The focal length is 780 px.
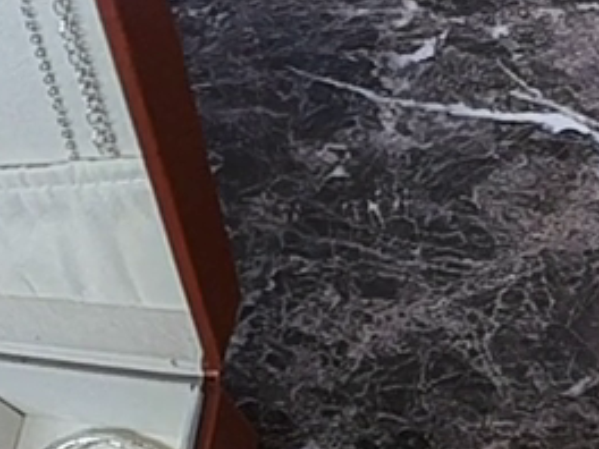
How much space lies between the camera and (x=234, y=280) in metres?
0.20

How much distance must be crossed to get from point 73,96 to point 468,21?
21.8cm

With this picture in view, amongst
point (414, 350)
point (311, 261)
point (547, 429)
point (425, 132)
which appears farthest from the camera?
point (425, 132)

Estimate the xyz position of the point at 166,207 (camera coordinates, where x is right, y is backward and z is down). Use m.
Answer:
(-0.029, -0.166, -0.004)

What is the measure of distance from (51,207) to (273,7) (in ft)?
0.65

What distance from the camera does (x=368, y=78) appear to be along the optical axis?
0.33m

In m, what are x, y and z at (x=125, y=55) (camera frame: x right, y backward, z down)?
(-0.032, -0.139, -0.031)

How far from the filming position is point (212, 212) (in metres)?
0.18

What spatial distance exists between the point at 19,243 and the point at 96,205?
3.2cm

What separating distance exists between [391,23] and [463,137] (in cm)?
7.0

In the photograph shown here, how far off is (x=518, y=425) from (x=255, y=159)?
14.7cm

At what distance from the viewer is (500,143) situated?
0.30 meters

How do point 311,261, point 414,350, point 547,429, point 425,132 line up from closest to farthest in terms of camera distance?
point 547,429, point 414,350, point 311,261, point 425,132

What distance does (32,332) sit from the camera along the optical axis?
220 millimetres

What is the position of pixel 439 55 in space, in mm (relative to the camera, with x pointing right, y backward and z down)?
(61, -329, -72)

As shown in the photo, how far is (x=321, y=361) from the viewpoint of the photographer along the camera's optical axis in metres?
0.27

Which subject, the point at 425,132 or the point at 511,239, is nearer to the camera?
the point at 511,239

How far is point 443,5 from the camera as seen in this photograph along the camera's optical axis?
0.34m

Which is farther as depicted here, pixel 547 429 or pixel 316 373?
pixel 316 373

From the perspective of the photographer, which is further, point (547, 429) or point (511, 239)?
point (511, 239)

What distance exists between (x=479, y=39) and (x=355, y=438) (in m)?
0.18

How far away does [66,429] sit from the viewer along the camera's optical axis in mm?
261

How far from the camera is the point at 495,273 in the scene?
0.900 feet
